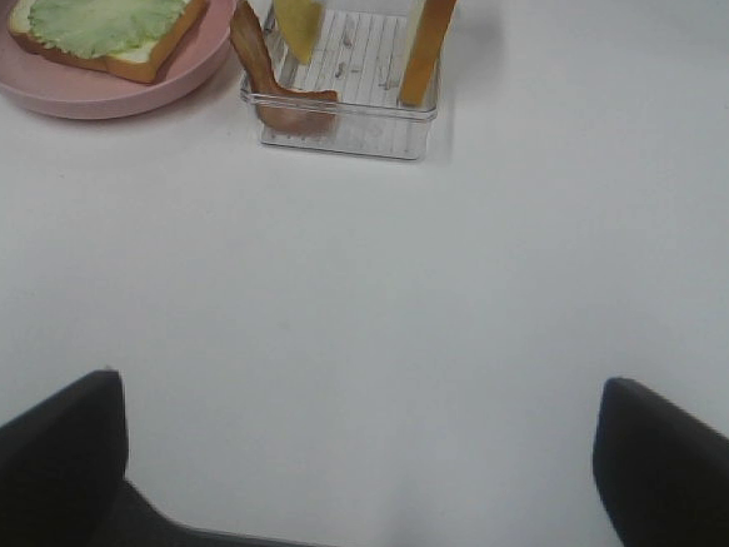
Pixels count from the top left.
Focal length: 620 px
<question>In this picture, how far from the camera is point (41, 18)?</question>
<answer>479 millimeters</answer>
<question>Find the depth of point (574, 379).</question>
<answer>355 millimeters</answer>
<question>Work out which of point (498, 448) and point (617, 248) is closer to the camera.</question>
<answer>Point (498, 448)</answer>
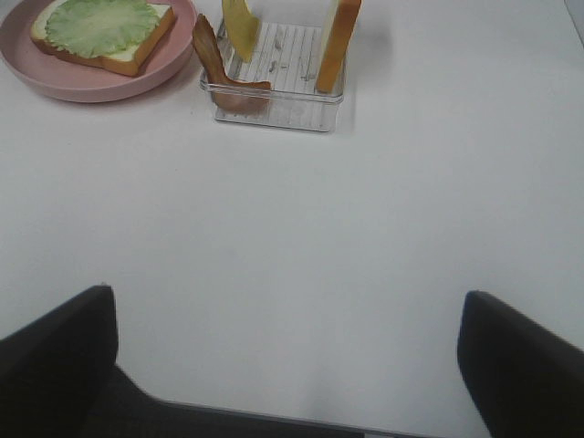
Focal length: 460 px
<question>In this picture, how far from the camera is point (248, 88)?</question>
<answer>412 millimeters</answer>
<question>Find the depth of point (298, 41).</question>
<answer>527 millimeters</answer>
<question>Work out which of point (41, 53) and point (36, 259) is closer to the camera.</question>
<answer>Point (36, 259)</answer>
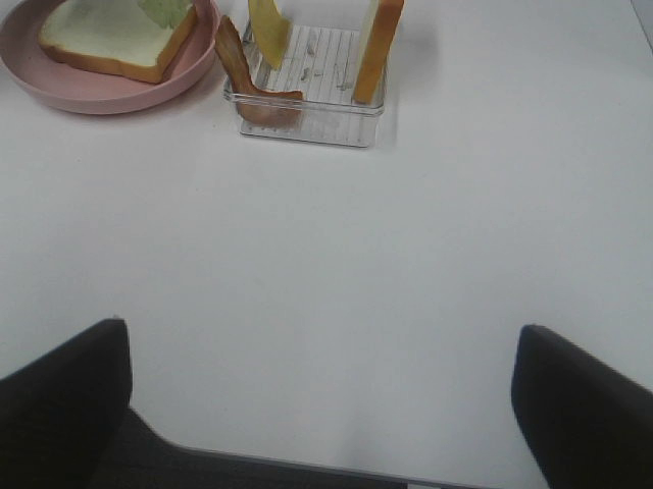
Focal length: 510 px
<question>In this picture, how far from the camera is point (249, 351)?</question>
<answer>339 millimeters</answer>
<question>Find the depth of point (37, 411).</question>
<answer>82 millimeters</answer>
<question>Work out which of point (30, 448) and point (350, 156) is closer to the camera.</question>
<answer>Point (30, 448)</answer>
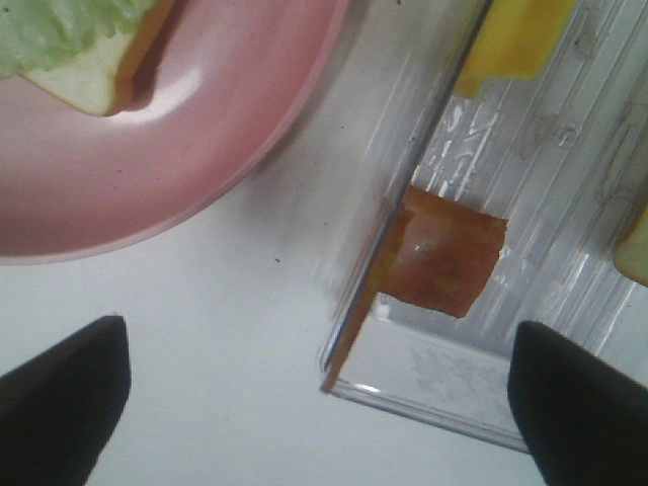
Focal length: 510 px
<question>In this picture, how far from the camera is point (639, 165)?</question>
<answer>198 millimeters</answer>
<question>Find the depth of point (106, 43).</question>
<answer>146 millimeters</answer>
<question>Work out which of point (111, 420) and point (459, 175) is closer to the camera.</question>
<answer>Point (111, 420)</answer>
